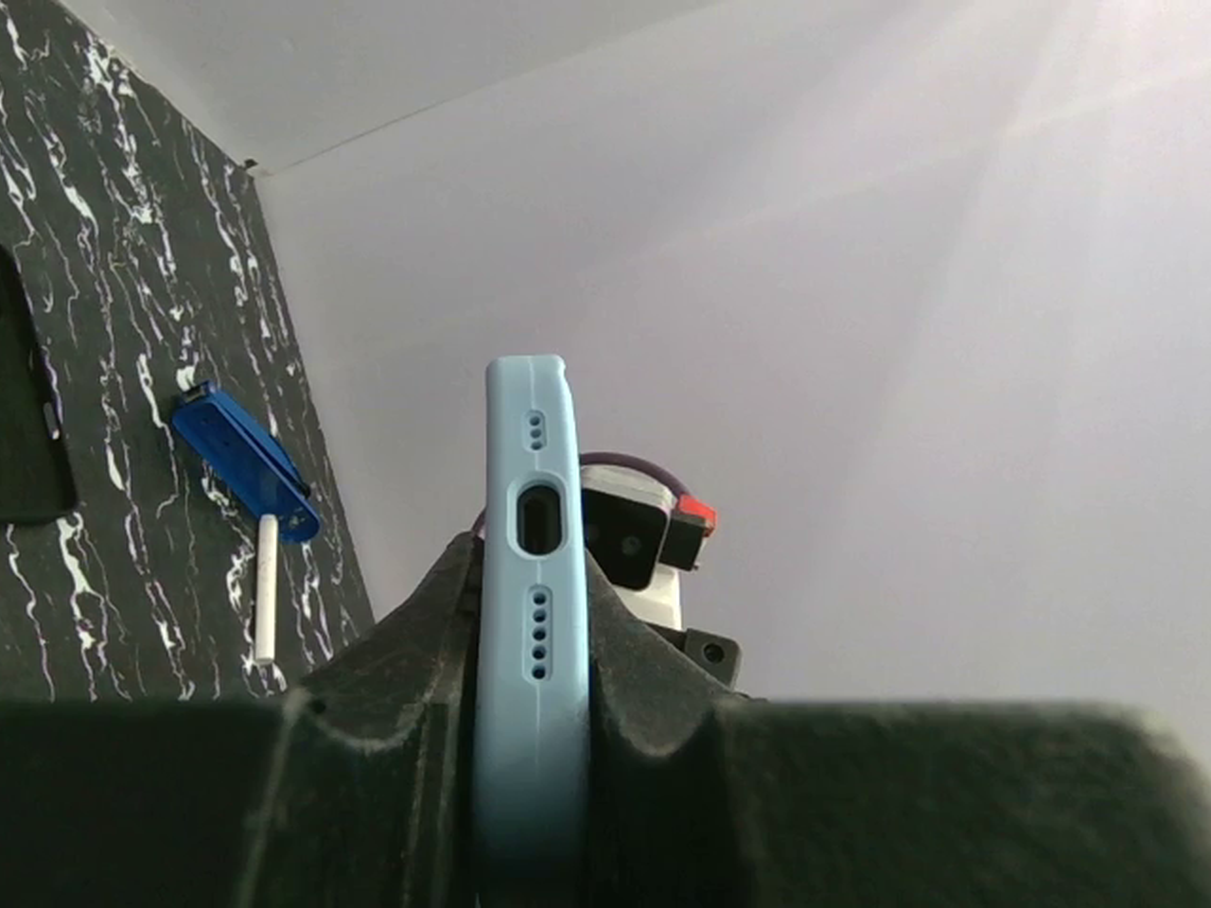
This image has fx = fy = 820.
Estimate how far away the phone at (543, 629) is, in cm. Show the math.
Physical size ≈ 1.1 cm
Endpoints: (480, 628), (586, 631)
Size in pixels = sqrt((586 - 480)^2 + (631 - 628)^2) = 106 px
Depth = focal length * physical size / size in pixels = 820 * 1.1 / 106 = 8.5 cm
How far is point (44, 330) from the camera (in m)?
0.453
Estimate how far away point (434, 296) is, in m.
0.867
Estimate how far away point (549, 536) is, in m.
0.099
